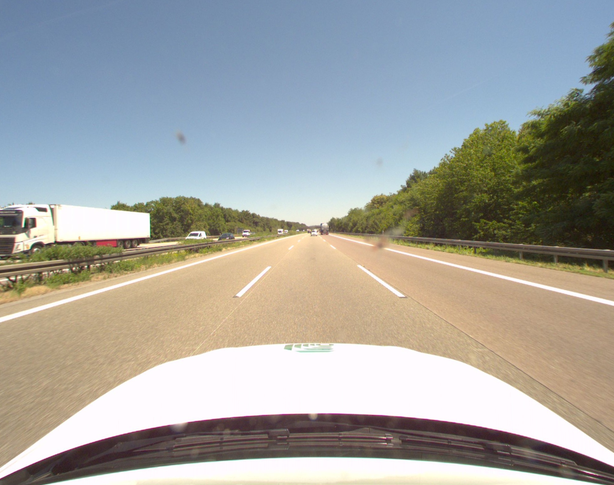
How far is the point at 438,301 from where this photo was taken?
633 cm

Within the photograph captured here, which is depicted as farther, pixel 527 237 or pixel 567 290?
pixel 527 237

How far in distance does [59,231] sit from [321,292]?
25.6m

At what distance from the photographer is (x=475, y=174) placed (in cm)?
2695

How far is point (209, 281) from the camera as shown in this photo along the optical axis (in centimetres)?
944

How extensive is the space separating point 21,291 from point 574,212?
22.0 m

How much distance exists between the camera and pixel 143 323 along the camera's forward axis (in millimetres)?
5195

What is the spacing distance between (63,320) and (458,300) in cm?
735

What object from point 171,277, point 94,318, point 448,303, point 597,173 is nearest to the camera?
point 94,318

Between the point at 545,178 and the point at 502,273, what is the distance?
9.59 m

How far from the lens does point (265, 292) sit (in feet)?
24.9

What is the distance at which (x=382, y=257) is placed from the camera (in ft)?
54.9

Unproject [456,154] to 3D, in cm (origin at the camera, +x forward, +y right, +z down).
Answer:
(3541, 1733, -1021)

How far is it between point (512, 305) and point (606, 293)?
2.82 metres

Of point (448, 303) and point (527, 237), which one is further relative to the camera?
point (527, 237)

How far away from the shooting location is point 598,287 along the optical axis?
24.8 ft

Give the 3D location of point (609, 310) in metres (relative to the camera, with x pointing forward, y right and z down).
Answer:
(5.60, 5.40, 1.19)

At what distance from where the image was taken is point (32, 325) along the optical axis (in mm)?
5257

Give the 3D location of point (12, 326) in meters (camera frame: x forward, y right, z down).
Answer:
(5.08, -4.86, 1.36)

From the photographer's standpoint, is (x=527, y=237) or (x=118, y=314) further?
(x=527, y=237)

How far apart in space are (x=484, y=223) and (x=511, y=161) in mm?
5817

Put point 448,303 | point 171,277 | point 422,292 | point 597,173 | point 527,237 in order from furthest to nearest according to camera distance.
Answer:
point 527,237
point 597,173
point 171,277
point 422,292
point 448,303

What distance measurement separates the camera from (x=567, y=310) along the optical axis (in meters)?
5.59
